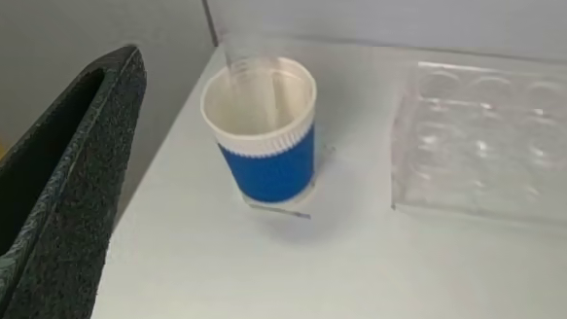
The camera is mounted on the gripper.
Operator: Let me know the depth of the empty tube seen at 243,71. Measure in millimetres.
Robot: 473 mm.
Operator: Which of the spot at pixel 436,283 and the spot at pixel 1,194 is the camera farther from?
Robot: The spot at pixel 436,283.
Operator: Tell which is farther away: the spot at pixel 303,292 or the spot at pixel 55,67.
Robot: The spot at pixel 55,67.
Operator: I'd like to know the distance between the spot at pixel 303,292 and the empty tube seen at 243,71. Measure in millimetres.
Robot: 165 mm.
